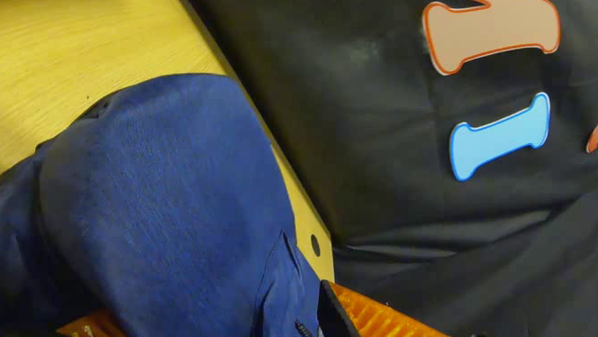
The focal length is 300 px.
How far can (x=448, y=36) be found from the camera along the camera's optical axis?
0.390 metres

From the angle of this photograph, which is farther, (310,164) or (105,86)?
(310,164)

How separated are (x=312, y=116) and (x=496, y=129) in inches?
15.88

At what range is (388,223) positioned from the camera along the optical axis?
0.720 meters

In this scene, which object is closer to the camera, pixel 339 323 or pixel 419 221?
pixel 339 323

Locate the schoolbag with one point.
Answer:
(175, 239)

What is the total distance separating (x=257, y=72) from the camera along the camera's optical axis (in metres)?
0.458

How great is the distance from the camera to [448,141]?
1.783ft

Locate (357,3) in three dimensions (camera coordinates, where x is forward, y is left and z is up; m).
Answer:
(0.368, -0.095, 0.280)

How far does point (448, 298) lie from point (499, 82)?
74.3 cm

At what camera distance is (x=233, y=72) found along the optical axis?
1.524 ft

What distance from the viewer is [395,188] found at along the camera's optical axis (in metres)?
0.635

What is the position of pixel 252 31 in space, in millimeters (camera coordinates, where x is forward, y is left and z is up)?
(406, 68, 244)

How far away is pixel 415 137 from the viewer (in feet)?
1.766

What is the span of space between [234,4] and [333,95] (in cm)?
23.8

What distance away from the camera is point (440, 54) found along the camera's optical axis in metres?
0.418

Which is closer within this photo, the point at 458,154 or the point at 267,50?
the point at 267,50

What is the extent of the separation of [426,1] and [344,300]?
0.461 m
